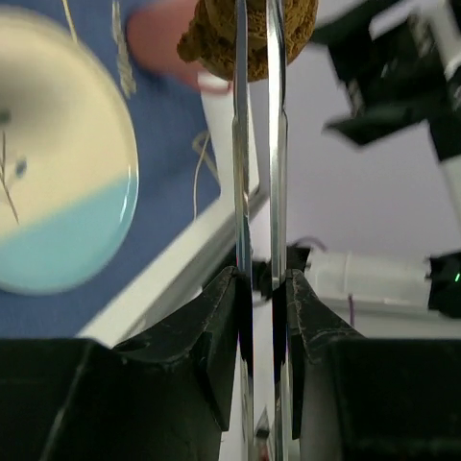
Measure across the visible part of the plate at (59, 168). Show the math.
Actual size ≈ 21.9 cm
Opposite edges: (57, 25), (57, 292)
Size in the image = 292 - 25 = 267 px
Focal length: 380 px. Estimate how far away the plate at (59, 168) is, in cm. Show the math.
Distance = focal length * actual size / size in the image = 380 * 21.9 / 267 = 31.2 cm
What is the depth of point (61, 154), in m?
0.312
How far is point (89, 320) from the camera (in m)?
0.356
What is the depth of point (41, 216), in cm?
29.6
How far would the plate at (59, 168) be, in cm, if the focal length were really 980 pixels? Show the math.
Distance = focal length * actual size / size in the image = 980 * 21.9 / 267 = 80.4 cm
